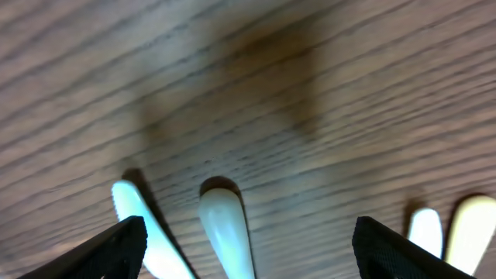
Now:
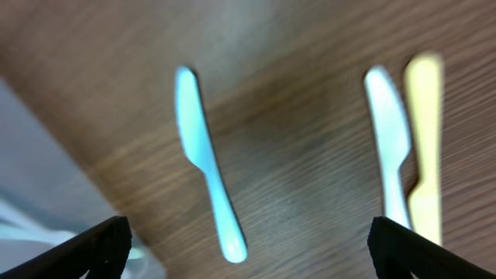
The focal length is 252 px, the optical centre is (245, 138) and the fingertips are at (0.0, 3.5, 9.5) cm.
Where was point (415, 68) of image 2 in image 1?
[469, 208]
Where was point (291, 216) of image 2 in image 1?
out of view
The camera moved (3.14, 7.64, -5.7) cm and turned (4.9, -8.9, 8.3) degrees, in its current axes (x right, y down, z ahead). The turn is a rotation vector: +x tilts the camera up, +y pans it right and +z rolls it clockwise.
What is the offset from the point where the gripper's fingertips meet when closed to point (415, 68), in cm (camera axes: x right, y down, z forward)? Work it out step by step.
Same point in image 1: (469, 208)
Lens distortion: small
Corrected for the turn = (469, 208) rotated by (-4.9, 8.9, -8.3) degrees = (570, 203)
Disparity in x = 570 - 415 = 155 px
Pixels from centre = 570 - 245 = 325 px
Depth = (focal length · move right - pixels from centre · move ahead) / disparity = (252 · 3.14 - 325 · (-5.7)) / 155 = (791.28 - (-1852.5)) / 155 = 2643.78 / 155 = 17.1 cm
Right of the camera = (x - centre x) · depth / focal length = (415 - 245) · 17.1 / 252 = 11.5 cm
Down from the camera = (y - centre y) · depth / focal length = (68 - 138) · 17.1 / 252 = -4.8 cm
Offset = (right, down, depth) - fingertips = (11.5, -4.8, 17.1) - (0.0, 3.5, 9.5) = (11.5, -8.3, 7.6) cm
Between the fingers? no
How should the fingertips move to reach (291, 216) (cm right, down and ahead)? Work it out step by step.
Same point in image 1: out of view, so can't triangulate
Depth ≈ 21.7 cm
Right of the camera = (x - centre x) · depth / focal length = (291 - 245) · 21.7 / 252 = 4.0 cm
Down from the camera = (y - centre y) · depth / focal length = (216 - 138) · 21.7 / 252 = 6.7 cm
Offset = (right, down, depth) - fingertips = (4.0, 6.7, 21.7) - (0.0, 3.5, 9.5) = (4.0, 3.2, 12.2) cm
Between the fingers? no
